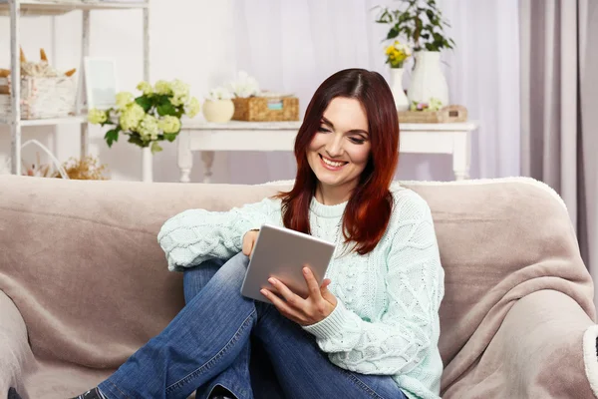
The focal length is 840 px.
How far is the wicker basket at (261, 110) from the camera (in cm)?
368.8
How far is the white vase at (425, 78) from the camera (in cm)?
360.0
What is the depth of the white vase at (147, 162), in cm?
370.5
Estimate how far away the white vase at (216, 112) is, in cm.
368.0
